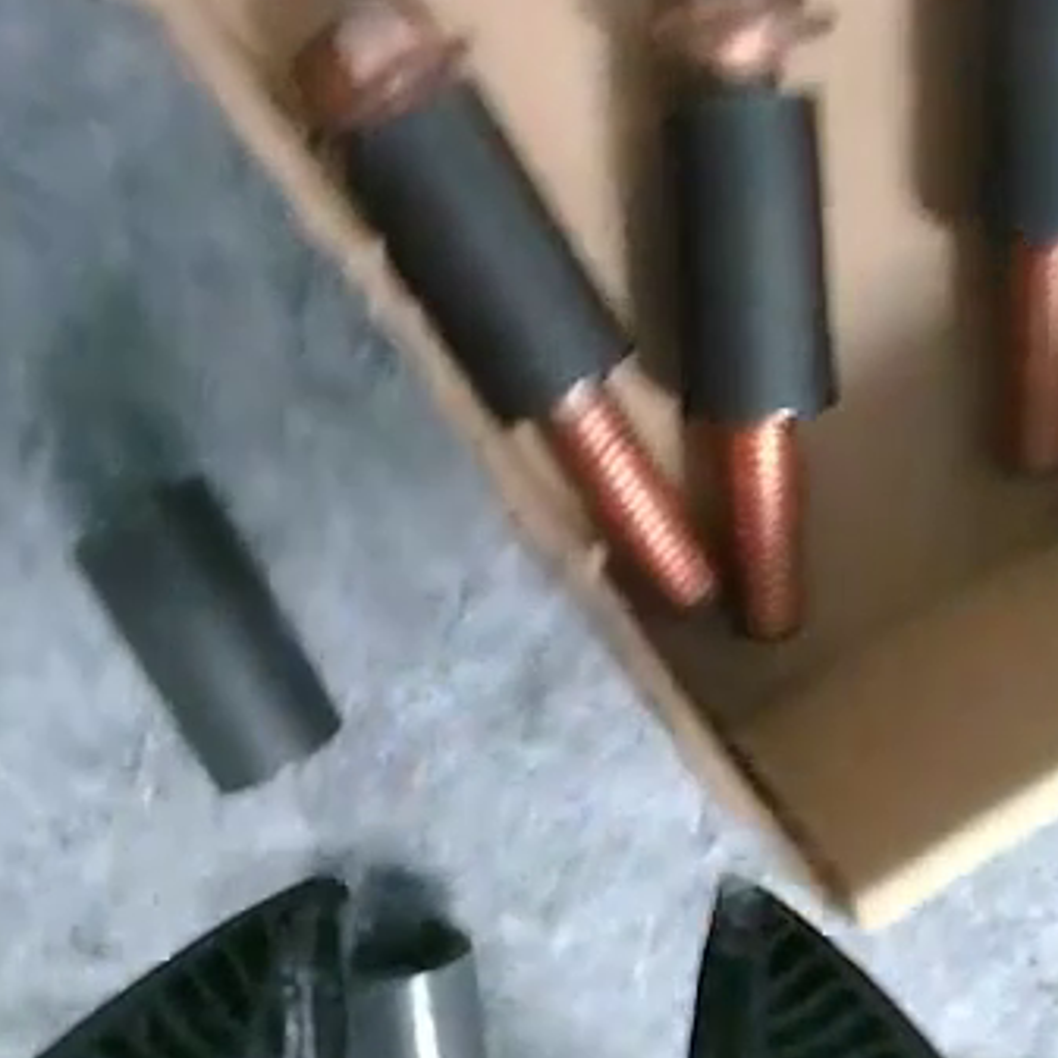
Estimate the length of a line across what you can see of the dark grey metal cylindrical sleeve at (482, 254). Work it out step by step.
Real span ≈ 3.4 cm
Edge pixels: (397, 114), (567, 393)
Apparent span = sqrt((567 - 397)^2 + (393 - 114)^2) = 327 px
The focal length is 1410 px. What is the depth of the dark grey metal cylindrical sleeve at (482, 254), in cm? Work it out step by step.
Depth = focal length * real span / apparent span = 1410 * 3.4 / 327 = 14.7 cm
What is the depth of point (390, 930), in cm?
18.5
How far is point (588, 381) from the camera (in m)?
0.156
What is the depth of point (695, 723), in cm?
13.6
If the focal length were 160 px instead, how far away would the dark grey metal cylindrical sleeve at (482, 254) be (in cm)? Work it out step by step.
Depth = focal length * real span / apparent span = 160 * 3.4 / 327 = 1.7 cm
